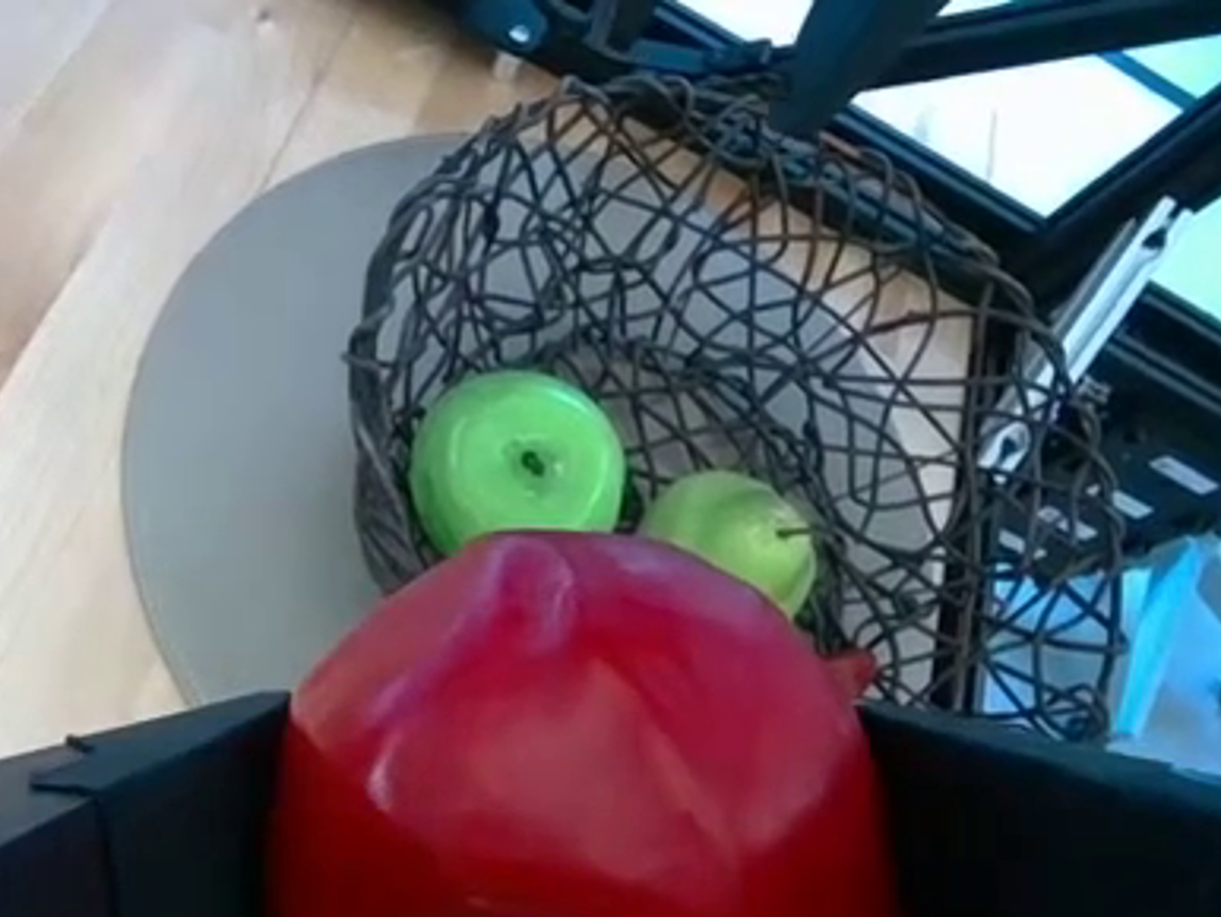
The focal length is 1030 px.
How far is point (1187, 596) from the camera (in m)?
1.714
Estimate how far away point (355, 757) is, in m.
0.086
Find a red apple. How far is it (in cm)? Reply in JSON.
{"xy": [567, 826], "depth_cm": 8.0}
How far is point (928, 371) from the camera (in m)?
0.550
